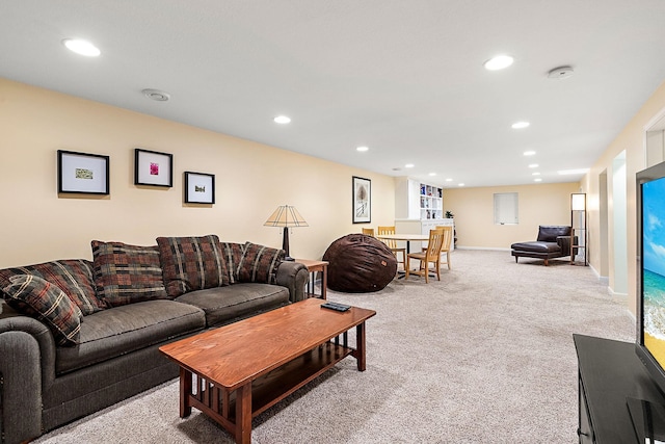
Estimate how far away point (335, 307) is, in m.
2.550
